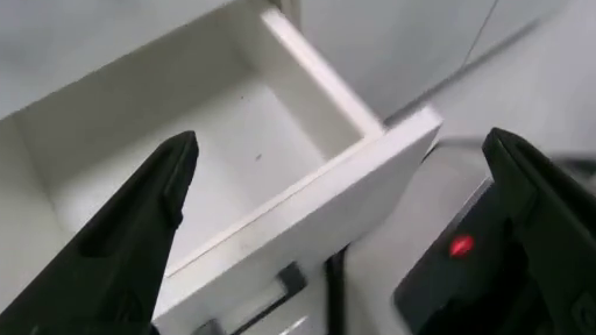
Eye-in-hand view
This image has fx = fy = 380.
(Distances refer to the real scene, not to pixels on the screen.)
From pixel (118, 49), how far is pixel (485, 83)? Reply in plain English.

About 86.9 cm, straight-line.

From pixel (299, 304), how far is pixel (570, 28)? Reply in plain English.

About 98.6 cm, straight-line.

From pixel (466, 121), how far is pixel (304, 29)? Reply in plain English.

About 62.5 cm, straight-line.

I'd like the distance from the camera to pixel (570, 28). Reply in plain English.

Estimated at 97.6 cm.

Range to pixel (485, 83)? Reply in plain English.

Around 91.4 cm.

